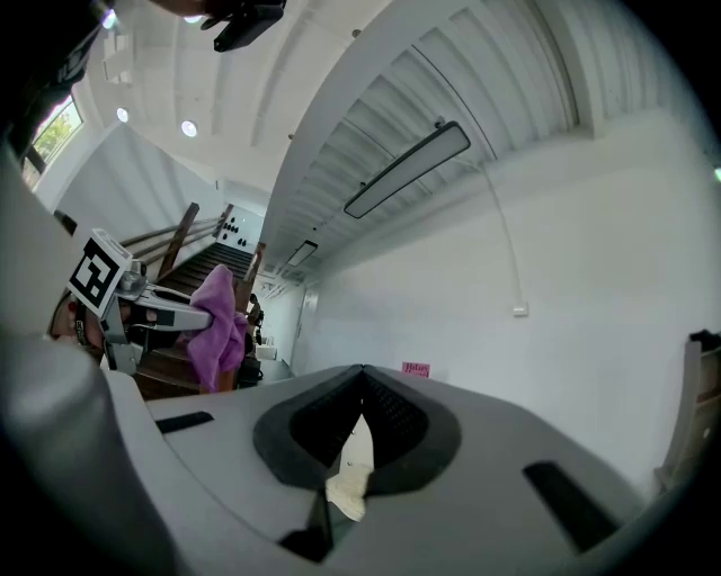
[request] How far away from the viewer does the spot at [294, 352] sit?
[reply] Roughly 3.29 m from the viewpoint.
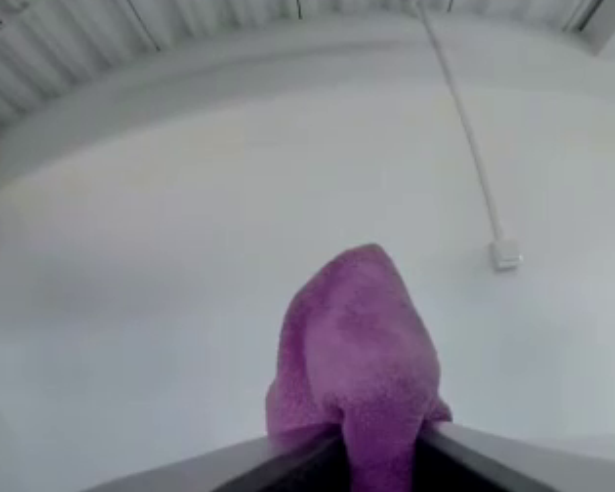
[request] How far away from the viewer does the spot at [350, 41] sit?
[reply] Roughly 1.13 m from the viewpoint.
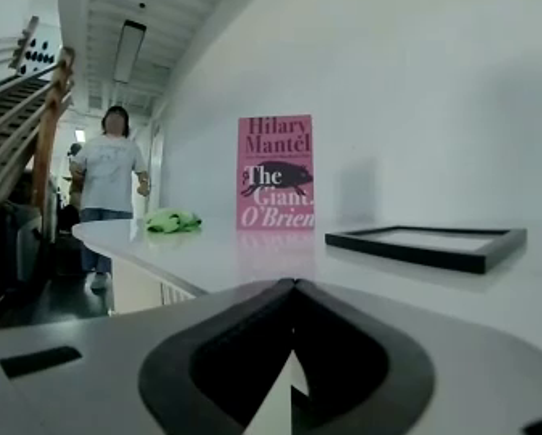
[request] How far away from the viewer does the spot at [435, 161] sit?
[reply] Roughly 0.47 m from the viewpoint.
